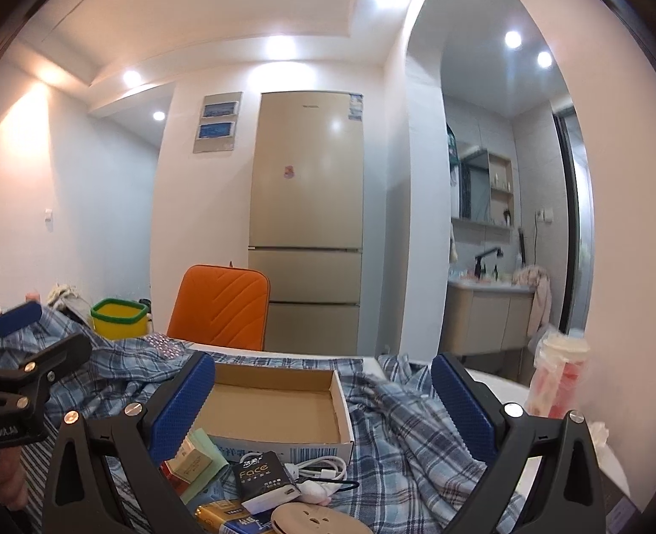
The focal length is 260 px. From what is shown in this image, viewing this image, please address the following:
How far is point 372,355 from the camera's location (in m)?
1.747

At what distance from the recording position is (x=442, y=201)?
125.4 cm

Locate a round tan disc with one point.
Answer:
(320,523)

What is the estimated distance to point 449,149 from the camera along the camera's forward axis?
1.292 metres

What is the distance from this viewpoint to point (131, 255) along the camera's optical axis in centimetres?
260.8

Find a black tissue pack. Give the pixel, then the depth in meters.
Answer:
[264,480], 0.158 meters

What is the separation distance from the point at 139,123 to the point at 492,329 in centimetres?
384.1

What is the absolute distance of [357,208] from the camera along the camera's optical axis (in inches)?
45.92

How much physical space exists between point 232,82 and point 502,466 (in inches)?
88.43

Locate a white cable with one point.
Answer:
(324, 465)

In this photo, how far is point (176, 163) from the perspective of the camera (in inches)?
61.99

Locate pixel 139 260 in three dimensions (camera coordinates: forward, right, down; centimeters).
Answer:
(275.4, -245.7, -11.5)

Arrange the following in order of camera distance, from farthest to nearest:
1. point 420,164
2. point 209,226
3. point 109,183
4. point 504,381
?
point 109,183, point 209,226, point 420,164, point 504,381

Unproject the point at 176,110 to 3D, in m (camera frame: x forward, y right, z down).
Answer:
(1.537, -1.192, -1.255)

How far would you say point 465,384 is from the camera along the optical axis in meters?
0.078

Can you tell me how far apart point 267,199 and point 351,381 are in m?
0.931

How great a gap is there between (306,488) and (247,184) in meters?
1.712

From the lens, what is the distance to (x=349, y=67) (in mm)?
1582

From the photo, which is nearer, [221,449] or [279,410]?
[221,449]

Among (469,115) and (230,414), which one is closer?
(230,414)
